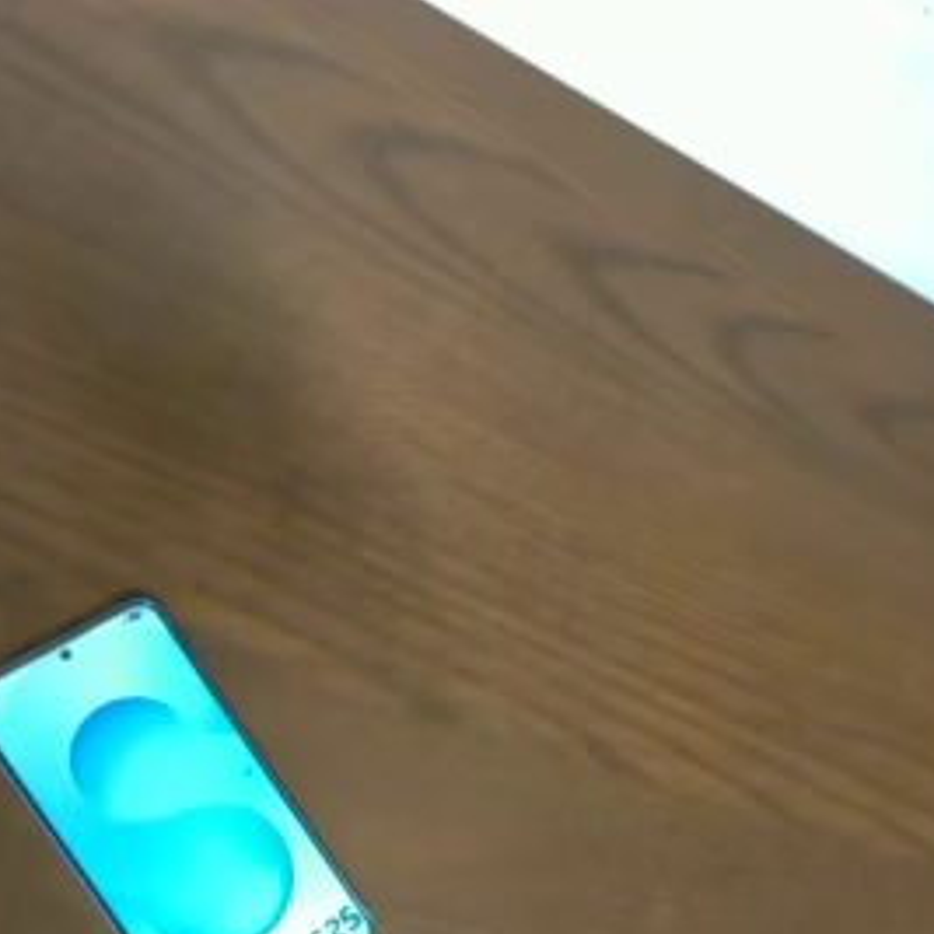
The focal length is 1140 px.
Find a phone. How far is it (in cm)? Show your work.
Position in the image: (180, 830)
Edge pixels: (86, 882), (263, 763)
Span in pixels = sqrt((263 - 86)^2 + (882 - 763)^2) = 213 px
True span ≈ 6.7 cm
Distance from the camera = focal length * true span / span in pixels = 1140 * 6.7 / 213 = 35.9 cm
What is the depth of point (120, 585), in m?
0.398
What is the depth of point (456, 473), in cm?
48.5
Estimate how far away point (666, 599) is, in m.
0.528
